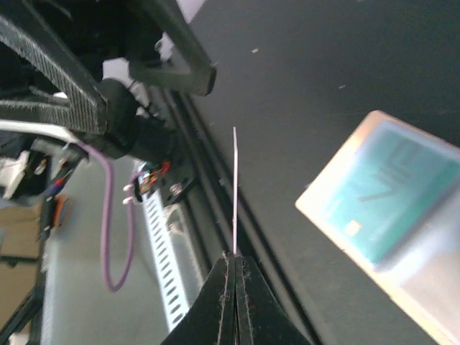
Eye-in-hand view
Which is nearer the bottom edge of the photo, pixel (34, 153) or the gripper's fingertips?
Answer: The gripper's fingertips are closer to the bottom edge than pixel (34, 153).
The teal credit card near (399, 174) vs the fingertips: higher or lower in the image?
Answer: In the image, the teal credit card near (399, 174) appears higher than the fingertips.
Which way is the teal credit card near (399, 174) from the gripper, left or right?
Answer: Right, no doubt.
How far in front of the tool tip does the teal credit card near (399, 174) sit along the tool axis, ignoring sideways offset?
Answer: Approximately 110 millimetres.
